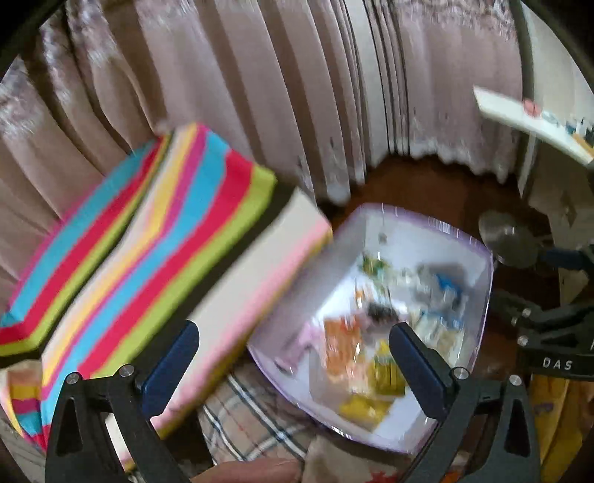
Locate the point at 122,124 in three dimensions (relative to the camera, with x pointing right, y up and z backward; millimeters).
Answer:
(-466, 354, -416)

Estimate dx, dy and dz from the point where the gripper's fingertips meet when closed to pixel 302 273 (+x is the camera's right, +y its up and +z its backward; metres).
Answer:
(0.013, 0.010, -0.167)

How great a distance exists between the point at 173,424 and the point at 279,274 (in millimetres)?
248

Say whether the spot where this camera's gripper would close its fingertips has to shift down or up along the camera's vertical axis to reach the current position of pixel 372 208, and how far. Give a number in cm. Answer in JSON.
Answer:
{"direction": "up", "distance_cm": 11.2}

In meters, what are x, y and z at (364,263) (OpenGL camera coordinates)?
(0.126, -0.017, -0.388)

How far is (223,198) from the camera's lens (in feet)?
1.268

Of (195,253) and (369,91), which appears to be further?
(369,91)

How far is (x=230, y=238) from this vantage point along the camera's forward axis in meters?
0.335

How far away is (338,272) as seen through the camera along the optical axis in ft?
1.191

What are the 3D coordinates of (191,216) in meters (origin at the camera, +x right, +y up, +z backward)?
(-0.190, 0.071, -0.395)

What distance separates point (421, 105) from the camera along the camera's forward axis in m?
1.002

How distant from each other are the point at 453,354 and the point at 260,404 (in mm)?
250

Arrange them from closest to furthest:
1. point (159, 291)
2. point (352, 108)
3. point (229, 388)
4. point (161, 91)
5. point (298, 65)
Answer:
point (229, 388) < point (159, 291) < point (161, 91) < point (298, 65) < point (352, 108)

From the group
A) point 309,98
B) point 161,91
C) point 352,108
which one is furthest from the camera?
point 352,108

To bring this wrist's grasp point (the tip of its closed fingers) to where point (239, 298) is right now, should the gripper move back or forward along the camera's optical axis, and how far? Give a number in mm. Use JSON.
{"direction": "forward", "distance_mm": 141}

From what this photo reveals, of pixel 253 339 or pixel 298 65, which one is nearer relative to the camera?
pixel 253 339

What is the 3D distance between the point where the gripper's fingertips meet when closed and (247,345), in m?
0.152

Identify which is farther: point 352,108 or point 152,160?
point 352,108

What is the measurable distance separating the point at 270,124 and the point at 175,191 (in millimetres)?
439

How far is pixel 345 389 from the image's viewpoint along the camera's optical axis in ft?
0.797

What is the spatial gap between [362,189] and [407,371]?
1.254 metres

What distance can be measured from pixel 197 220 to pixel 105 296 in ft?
0.847

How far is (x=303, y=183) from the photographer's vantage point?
0.919 m

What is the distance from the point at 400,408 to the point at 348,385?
8.1 cm

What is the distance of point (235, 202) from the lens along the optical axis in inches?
14.77

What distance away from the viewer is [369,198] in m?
1.160

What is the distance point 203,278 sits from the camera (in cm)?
30.6
